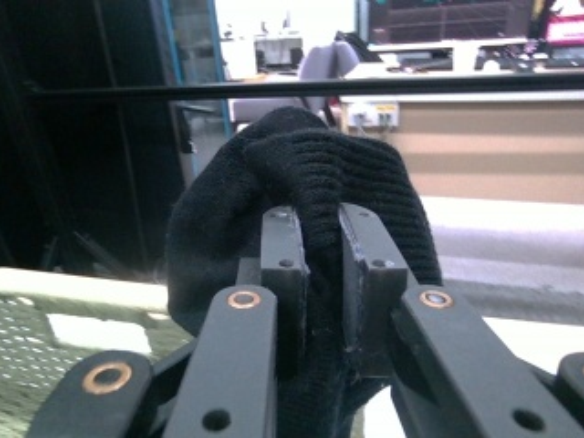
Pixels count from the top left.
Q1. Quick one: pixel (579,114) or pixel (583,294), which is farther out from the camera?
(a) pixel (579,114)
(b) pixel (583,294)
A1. (b)

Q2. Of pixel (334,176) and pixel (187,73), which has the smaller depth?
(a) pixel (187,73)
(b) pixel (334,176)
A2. (b)

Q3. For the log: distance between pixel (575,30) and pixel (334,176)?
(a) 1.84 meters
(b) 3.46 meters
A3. (a)

